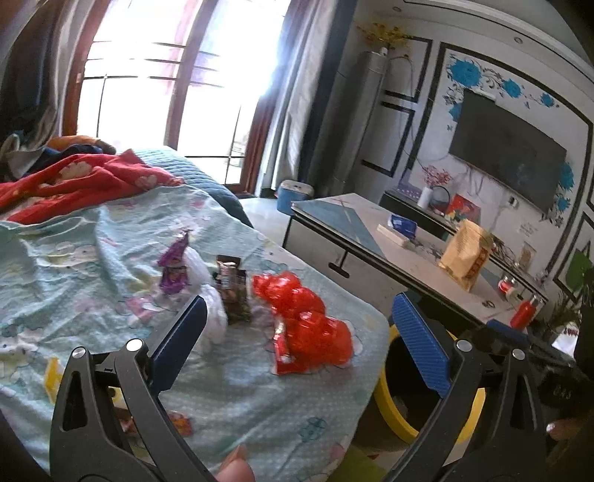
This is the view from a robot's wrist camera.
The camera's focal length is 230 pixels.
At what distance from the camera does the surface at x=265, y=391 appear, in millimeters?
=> Roughly 172 mm.
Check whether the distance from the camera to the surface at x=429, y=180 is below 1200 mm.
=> No.
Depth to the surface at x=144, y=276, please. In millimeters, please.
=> Roughly 249 mm.
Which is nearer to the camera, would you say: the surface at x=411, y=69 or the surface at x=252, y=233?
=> The surface at x=252, y=233.
